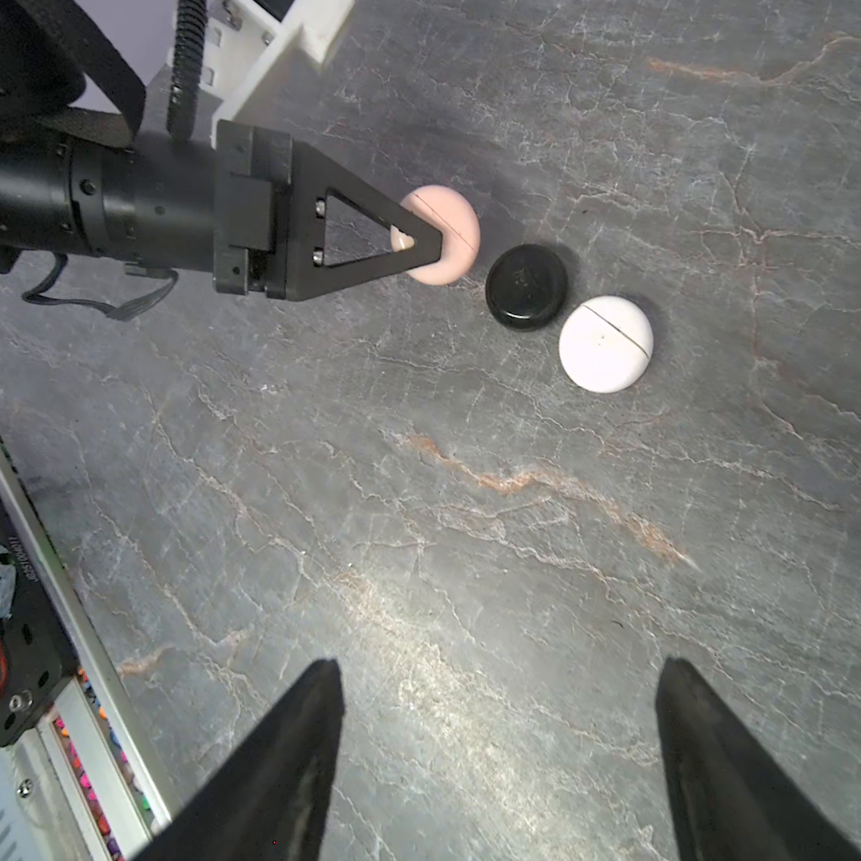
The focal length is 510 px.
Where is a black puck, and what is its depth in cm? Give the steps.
Location: (526, 287)
Endpoints: (526, 244), (526, 330)
Size in the image = 330 − 244 = 86 px
Actual size ≈ 4.9 cm
Depth = focal length × actual size / size in the image = 510 × 4.9 / 86 = 29.1 cm
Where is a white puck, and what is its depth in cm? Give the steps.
Location: (607, 328)
Endpoints: (571, 379), (640, 310)
Size in the image = √((640 − 571)² + (379 − 310)²) = 98 px
Actual size ≈ 4.9 cm
Depth = focal length × actual size / size in the image = 510 × 4.9 / 98 = 25.5 cm
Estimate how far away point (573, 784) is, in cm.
24.5
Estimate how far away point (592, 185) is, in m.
0.31
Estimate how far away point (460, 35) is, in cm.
37.3
